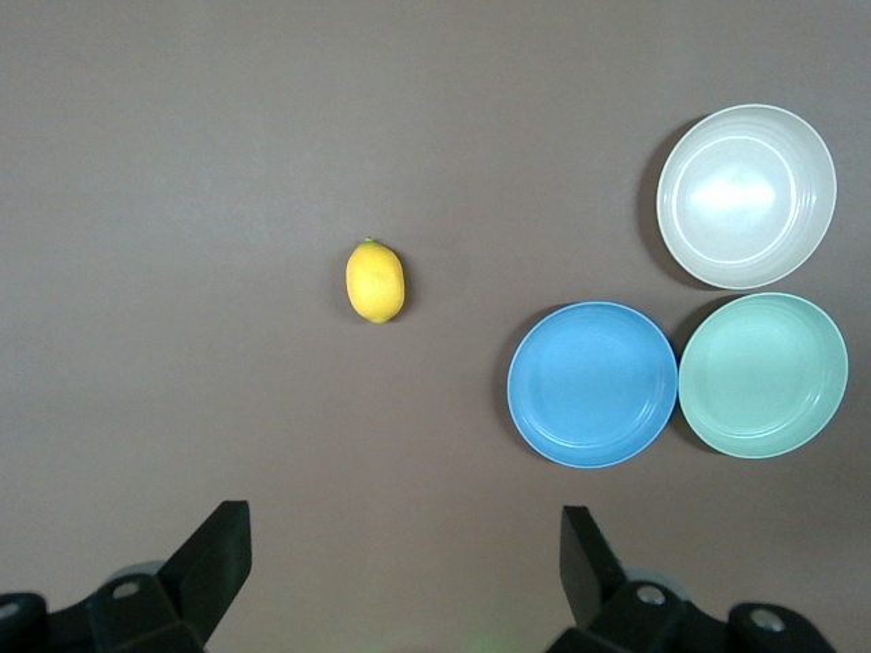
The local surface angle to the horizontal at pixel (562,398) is 1 deg.
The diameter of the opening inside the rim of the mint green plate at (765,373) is 184 mm.
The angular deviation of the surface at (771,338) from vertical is 88 deg.
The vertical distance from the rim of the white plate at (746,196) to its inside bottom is 14 mm.
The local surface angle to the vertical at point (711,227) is 89 deg.
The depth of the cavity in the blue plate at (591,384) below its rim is 15 mm.
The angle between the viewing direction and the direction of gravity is 8 deg.
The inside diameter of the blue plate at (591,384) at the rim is 186 mm.
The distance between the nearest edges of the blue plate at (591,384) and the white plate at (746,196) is 70 mm.
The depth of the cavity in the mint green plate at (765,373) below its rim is 14 mm.
